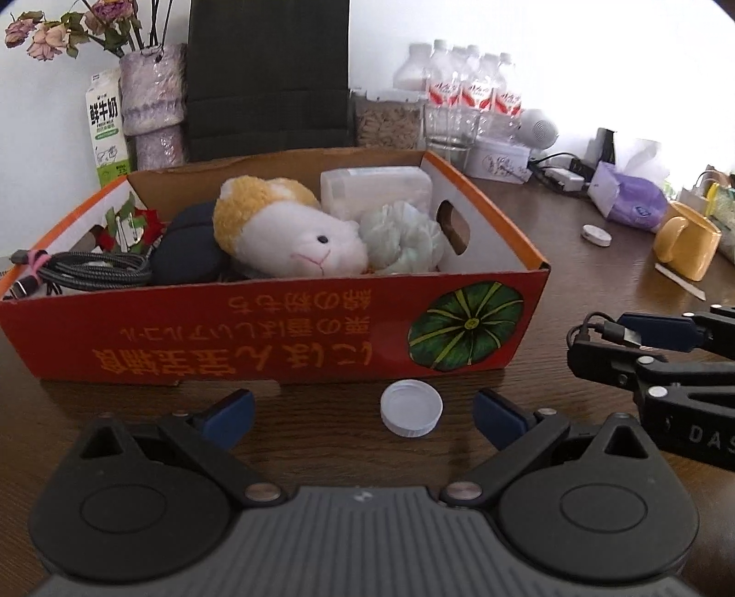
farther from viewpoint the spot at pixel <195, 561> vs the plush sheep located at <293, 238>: The plush sheep located at <293, 238>.
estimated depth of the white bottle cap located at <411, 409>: 0.160 meters.
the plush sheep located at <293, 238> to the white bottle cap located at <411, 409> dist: 0.118 meters.
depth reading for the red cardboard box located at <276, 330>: 0.149 meters.
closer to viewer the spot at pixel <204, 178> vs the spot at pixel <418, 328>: The spot at pixel <418, 328>.
